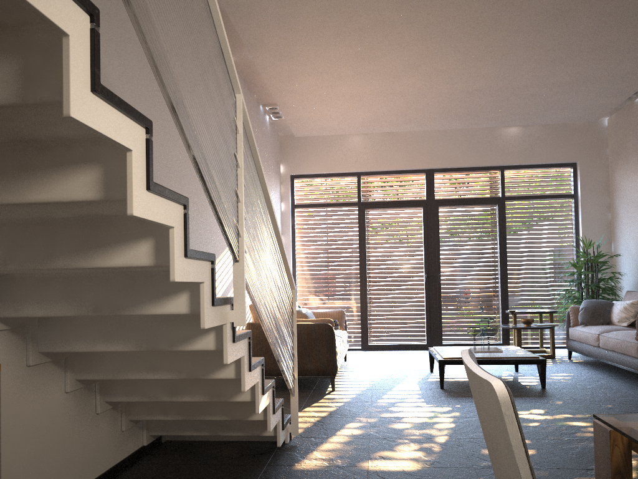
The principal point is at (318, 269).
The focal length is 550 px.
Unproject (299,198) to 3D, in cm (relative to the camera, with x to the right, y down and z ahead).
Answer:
(-33, -119, 920)

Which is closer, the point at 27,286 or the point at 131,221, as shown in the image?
the point at 131,221

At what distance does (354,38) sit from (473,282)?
482 centimetres

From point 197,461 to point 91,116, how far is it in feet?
8.66

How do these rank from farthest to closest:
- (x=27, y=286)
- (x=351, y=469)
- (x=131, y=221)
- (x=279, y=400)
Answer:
(x=279, y=400) → (x=351, y=469) → (x=27, y=286) → (x=131, y=221)

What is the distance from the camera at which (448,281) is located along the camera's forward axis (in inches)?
350

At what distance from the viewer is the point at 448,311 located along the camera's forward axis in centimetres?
889

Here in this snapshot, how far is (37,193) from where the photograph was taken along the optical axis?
1519 mm

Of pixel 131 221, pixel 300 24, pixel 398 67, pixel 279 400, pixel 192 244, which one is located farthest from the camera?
pixel 398 67

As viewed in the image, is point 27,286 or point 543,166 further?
point 543,166

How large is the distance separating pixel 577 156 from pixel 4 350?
28.0 ft

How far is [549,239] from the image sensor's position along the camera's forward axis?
28.8ft

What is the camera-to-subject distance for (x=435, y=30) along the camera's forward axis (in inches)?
203

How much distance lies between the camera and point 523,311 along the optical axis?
7.97m

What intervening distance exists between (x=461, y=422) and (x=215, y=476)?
1.99 meters

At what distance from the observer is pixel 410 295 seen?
8961 mm

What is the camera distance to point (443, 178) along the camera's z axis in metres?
8.96

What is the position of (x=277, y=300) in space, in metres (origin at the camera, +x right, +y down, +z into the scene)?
(-0.24, 0.18, 3.18)

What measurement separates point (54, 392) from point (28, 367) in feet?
0.79

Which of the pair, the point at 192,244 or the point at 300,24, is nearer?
the point at 192,244

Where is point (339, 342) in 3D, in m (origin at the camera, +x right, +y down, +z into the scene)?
(0.23, 0.81, 6.22)

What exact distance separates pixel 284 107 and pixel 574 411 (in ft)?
16.4

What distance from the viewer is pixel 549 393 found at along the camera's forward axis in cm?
521
